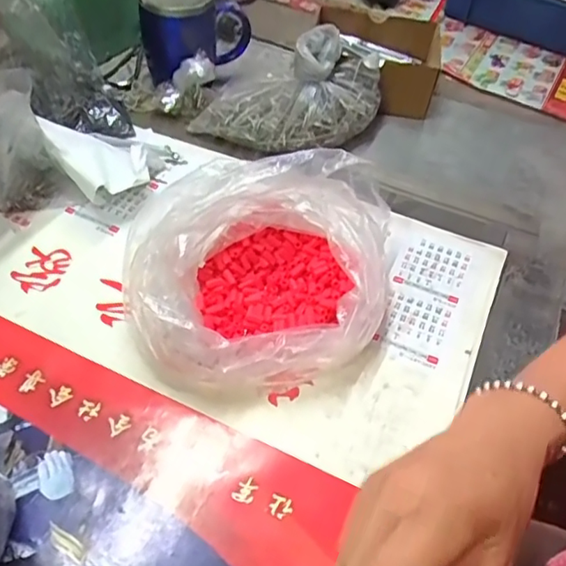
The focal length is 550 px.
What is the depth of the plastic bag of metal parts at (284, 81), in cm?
61.4
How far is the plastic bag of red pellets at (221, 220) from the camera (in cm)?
46.6
